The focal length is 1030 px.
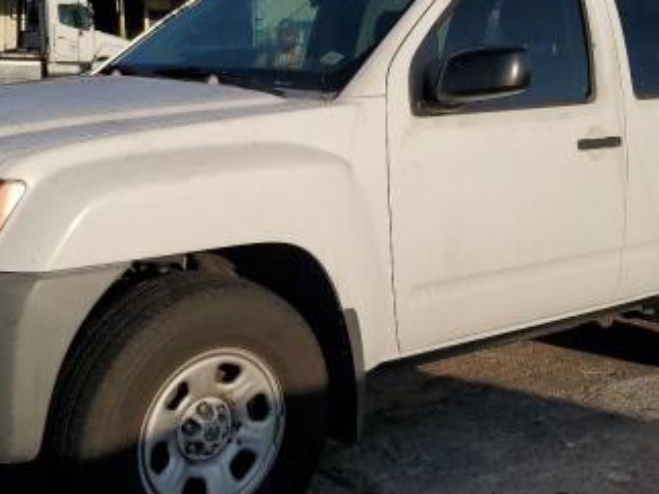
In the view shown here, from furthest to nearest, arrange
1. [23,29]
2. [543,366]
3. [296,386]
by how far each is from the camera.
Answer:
1. [23,29]
2. [543,366]
3. [296,386]

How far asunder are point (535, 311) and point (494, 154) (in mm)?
658

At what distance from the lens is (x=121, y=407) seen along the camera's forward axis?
2713mm

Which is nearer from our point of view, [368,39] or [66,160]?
[66,160]

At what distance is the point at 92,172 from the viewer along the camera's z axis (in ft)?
8.81

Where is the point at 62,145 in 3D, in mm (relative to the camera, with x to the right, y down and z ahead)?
(-711, -269, 2711)

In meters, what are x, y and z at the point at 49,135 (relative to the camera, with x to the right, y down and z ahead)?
(-0.78, -0.31, 2.83)

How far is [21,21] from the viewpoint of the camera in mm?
28933

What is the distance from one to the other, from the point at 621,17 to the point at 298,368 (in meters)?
2.06

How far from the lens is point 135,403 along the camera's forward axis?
9.00 feet

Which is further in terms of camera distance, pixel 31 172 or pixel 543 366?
pixel 543 366

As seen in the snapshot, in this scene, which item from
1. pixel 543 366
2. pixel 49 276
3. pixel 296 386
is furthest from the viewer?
pixel 543 366

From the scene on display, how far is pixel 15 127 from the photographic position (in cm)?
294

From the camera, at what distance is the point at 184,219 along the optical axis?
9.14ft

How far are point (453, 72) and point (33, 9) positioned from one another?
26164 millimetres

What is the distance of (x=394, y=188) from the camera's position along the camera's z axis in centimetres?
329

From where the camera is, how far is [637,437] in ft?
13.6

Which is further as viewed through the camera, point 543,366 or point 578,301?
point 543,366

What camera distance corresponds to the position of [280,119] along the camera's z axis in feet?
10.1

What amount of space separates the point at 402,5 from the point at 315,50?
35 centimetres

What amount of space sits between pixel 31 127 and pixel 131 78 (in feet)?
3.02

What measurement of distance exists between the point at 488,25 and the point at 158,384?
1.83 meters

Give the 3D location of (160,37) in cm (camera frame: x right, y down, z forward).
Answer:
(-72, -88, 430)
